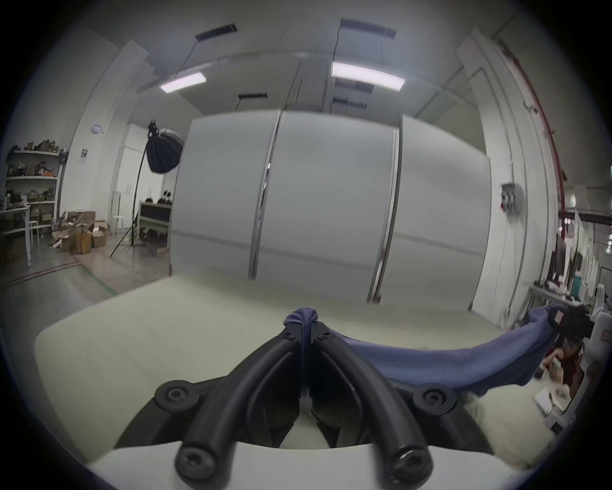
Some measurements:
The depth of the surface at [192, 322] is 20.4 inches.
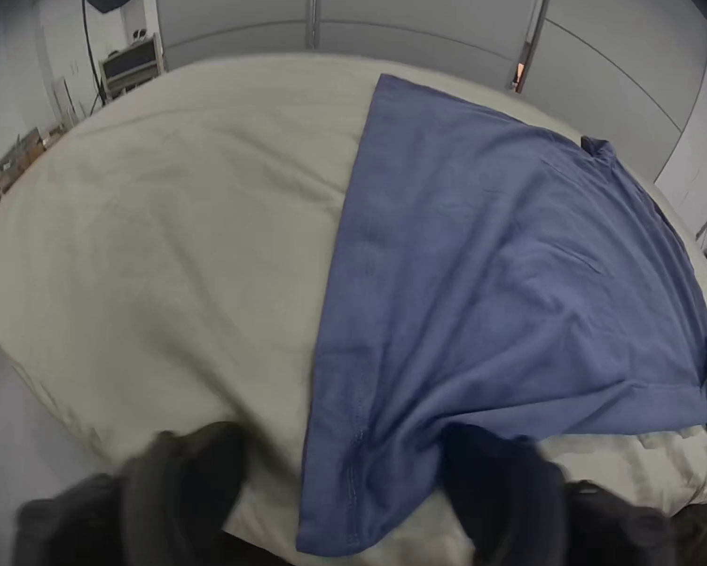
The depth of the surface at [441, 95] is 11.9 inches.
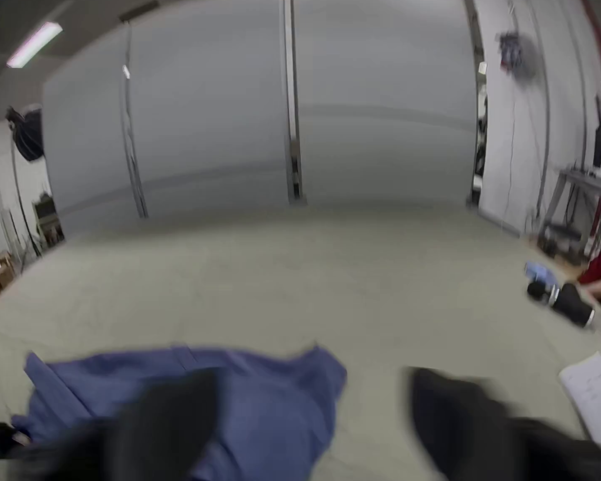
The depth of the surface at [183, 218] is 34.8 inches.
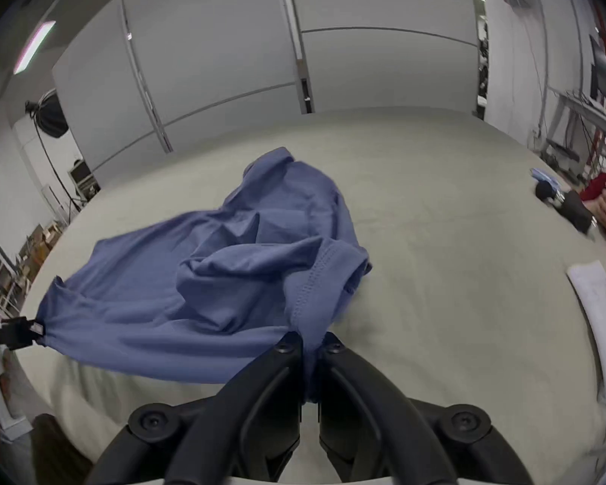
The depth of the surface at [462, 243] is 9.0 inches.
